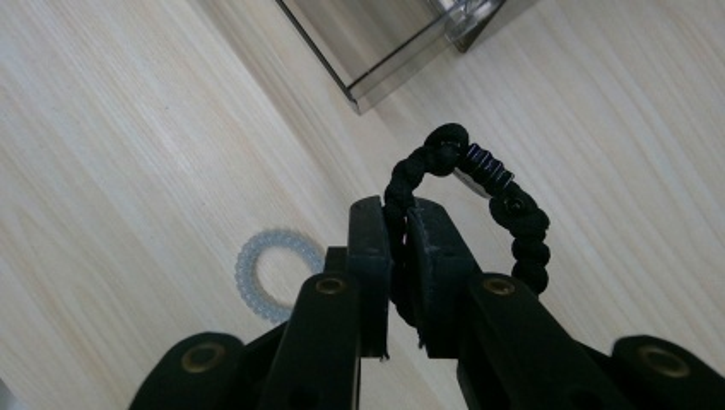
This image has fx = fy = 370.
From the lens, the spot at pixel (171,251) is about 201 millimeters away.
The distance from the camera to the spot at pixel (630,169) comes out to 203 millimeters.
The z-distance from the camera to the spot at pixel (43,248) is 200 millimeters.
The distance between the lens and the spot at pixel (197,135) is 198 millimeters.
